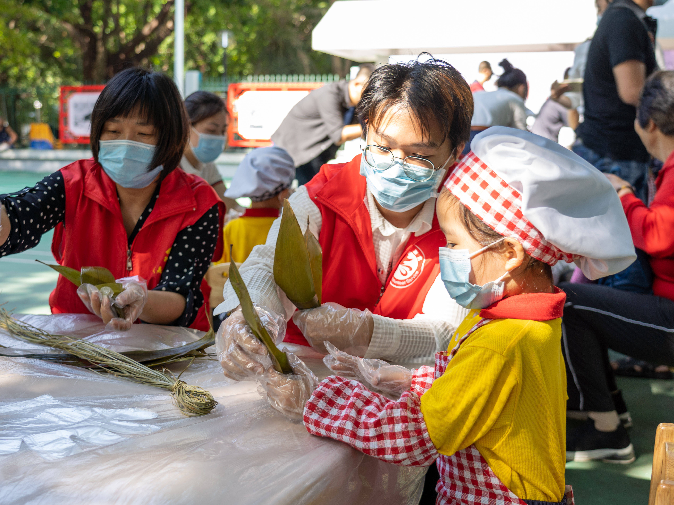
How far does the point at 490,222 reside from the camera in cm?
109

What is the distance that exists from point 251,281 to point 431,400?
23.5 inches

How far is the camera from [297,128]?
4.71 metres

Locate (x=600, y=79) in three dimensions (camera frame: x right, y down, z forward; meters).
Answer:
(1.27, -0.83, 3.00)

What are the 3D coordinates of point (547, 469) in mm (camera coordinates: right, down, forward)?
(349, 361, 1036)

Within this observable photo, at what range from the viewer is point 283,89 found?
10855mm

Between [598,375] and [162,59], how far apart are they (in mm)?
21064

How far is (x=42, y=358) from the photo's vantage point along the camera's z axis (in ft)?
4.35

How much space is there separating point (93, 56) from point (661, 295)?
1851 cm

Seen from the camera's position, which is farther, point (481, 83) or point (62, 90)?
point (62, 90)

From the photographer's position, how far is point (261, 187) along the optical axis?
3.12 m

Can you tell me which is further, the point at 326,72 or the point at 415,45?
the point at 326,72

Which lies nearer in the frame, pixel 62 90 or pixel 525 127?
pixel 525 127

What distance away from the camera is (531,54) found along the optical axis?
767cm

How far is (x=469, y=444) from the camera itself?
993mm

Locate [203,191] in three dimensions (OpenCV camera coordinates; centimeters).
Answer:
(-43, -20, 200)

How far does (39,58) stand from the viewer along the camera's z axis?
21240 millimetres

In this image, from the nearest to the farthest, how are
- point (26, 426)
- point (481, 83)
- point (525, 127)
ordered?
point (26, 426) → point (525, 127) → point (481, 83)

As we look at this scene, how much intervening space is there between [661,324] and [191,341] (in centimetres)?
172

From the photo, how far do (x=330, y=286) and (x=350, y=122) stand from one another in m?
3.32

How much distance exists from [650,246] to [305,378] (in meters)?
1.74

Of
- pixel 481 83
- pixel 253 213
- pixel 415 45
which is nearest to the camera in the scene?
pixel 253 213

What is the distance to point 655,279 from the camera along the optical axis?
2.44m
